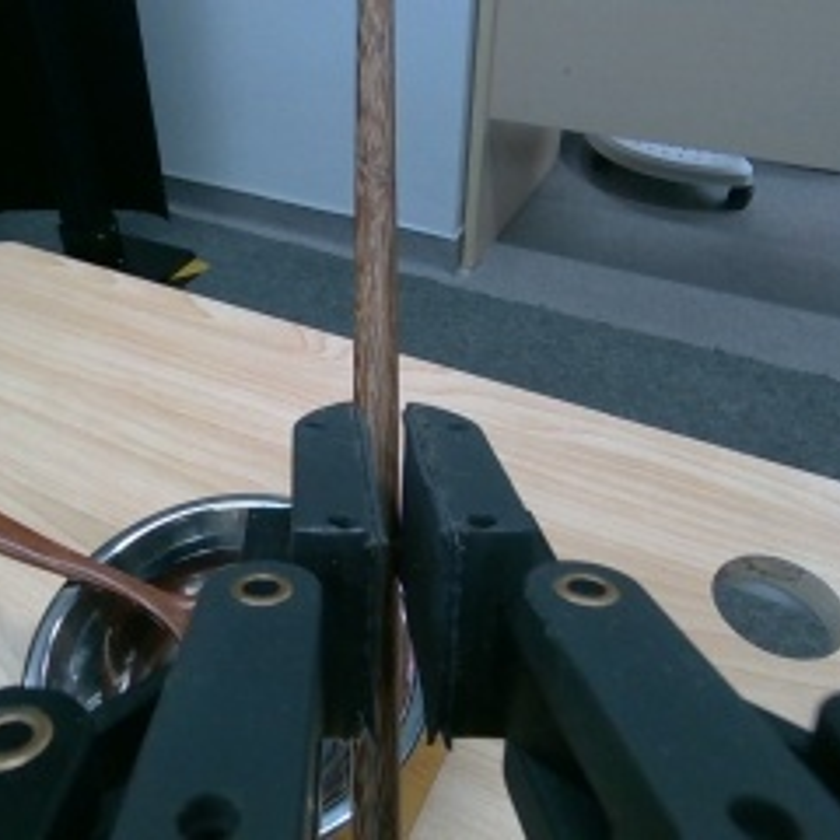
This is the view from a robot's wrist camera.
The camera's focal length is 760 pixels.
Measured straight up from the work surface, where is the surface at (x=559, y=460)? 0.0 centimetres.
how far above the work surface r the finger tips 19.2 centimetres.
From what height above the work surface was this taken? 27.3 centimetres.
